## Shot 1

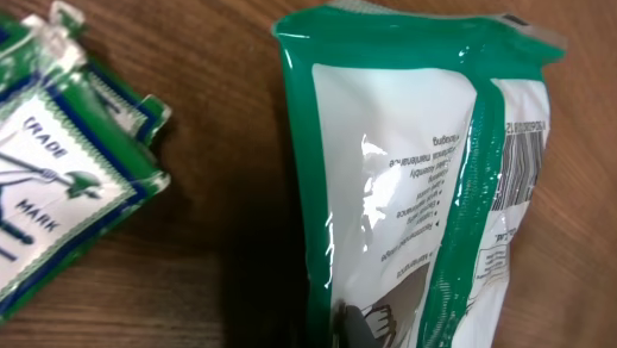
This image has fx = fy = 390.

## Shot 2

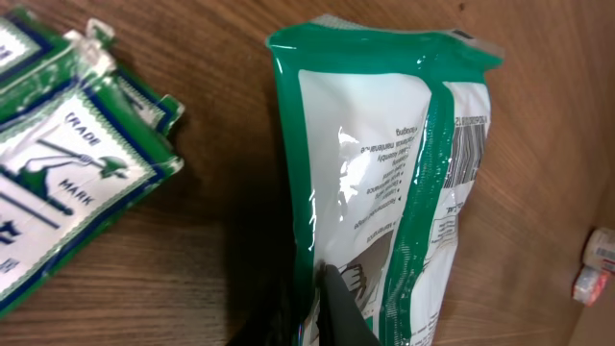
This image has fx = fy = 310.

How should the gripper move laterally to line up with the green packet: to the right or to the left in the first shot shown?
Left
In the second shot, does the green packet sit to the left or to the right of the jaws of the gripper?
Left
